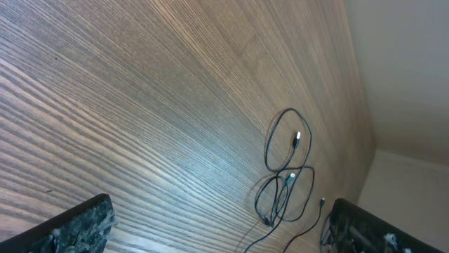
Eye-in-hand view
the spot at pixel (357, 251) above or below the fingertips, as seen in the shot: below
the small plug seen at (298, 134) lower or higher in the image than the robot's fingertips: higher
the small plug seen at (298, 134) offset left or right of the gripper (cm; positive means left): -16
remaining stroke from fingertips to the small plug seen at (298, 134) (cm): 36
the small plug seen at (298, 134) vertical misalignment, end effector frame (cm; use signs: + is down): 16
